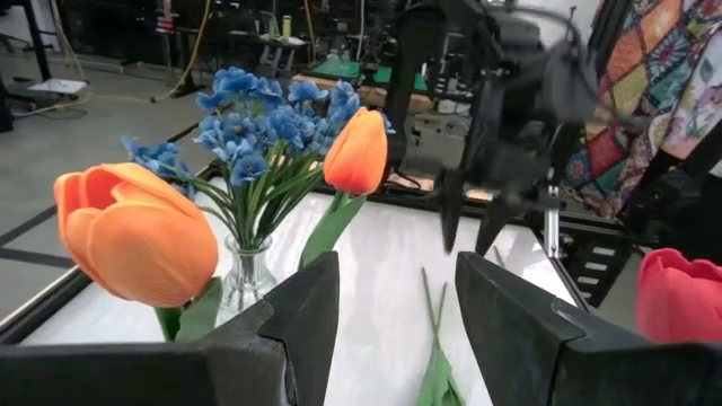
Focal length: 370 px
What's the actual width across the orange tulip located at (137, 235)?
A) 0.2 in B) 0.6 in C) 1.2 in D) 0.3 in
C
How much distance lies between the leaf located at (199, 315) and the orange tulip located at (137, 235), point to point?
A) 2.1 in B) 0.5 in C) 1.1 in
A
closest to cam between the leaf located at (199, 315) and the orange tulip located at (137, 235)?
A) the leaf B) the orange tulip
B
